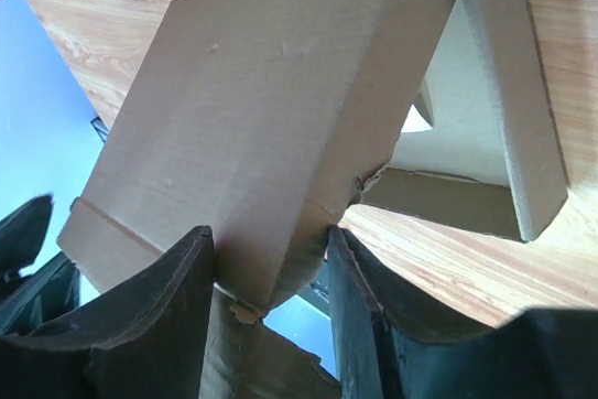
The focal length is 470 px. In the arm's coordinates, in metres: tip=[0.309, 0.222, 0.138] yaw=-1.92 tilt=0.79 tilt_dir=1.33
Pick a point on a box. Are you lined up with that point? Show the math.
Box: pixel (282, 76)
Where the gripper would land, going straight down: (250, 233)
Offset right in the image: about -0.028 m (measured parallel to the ground, though from here the point appears right of the landing spot)
Offset up in the image: about 0.019 m
Image right, in the arm's axes = (cos(yaw), sin(yaw)) = (cos(-1.92), sin(-1.92)) = (-0.342, -0.940)
Image up, in the arm's axes = (-sin(yaw), cos(yaw)) = (0.940, -0.342)
Move = offset right * image right + offset up * image up = -0.028 * (-0.342, -0.940) + 0.019 * (0.940, -0.342) = (0.027, 0.020) m
Goal = tip + move = (0.309, 0.222) + (0.027, 0.020) = (0.336, 0.242) m
Distance to move = sqrt(0.027^2 + 0.020^2) = 0.034 m
Lined up (within 0.02 m)? 0.034 >= 0.02, so no
